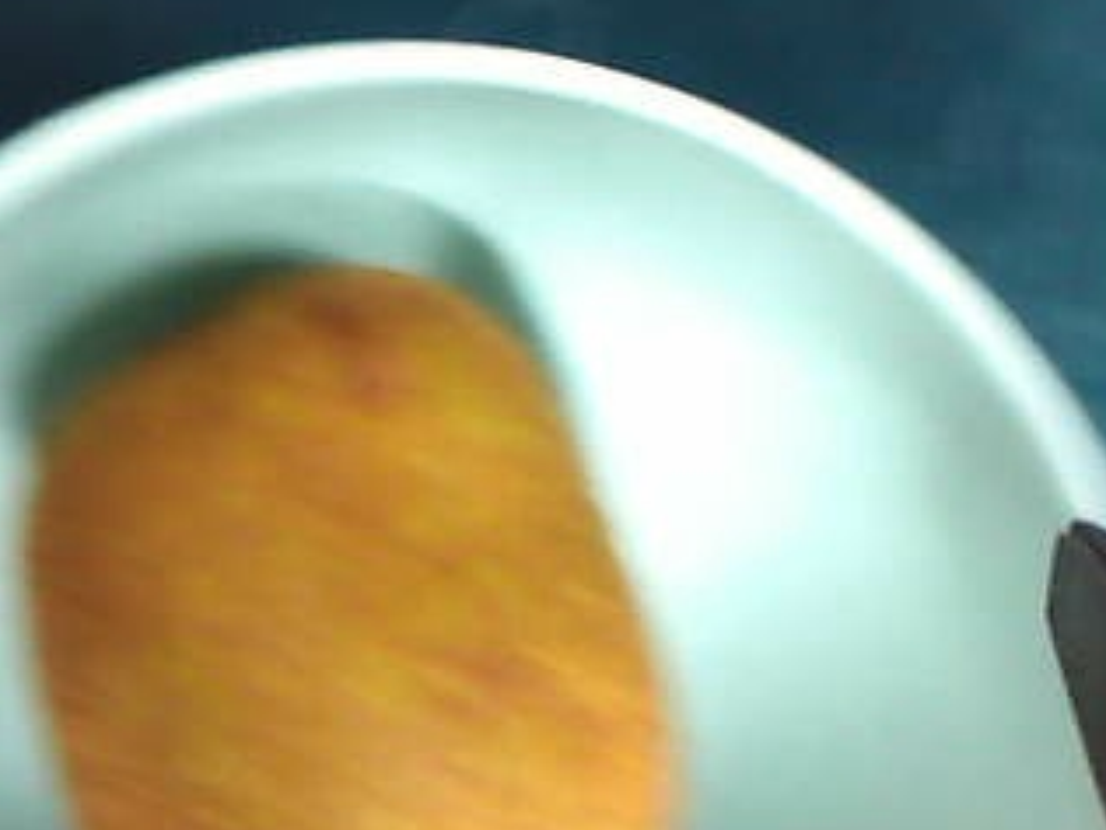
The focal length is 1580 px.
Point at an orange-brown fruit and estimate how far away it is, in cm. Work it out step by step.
Position in the image: (341, 649)
Edge pixels: (53, 735), (635, 595)
Apparent size = sqrt((635 - 53)**2 + (735 - 595)**2) = 599 px
Physical size ~ 5.3 cm
Distance = focal length * physical size / apparent size = 1580 * 5.3 / 599 = 14.0 cm
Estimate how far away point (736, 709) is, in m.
0.178
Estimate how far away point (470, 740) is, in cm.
13.7
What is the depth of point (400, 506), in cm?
13.8
